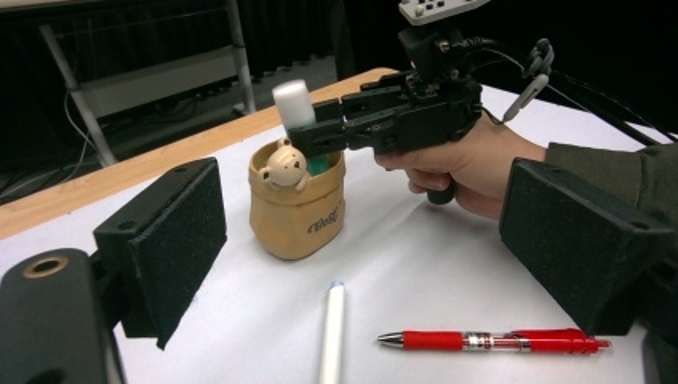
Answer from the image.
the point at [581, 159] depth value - 240 millimetres
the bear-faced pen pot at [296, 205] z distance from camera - 259 millimetres
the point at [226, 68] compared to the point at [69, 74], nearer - the point at [69, 74]
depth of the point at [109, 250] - 66 millimetres
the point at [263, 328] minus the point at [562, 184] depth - 163 millimetres
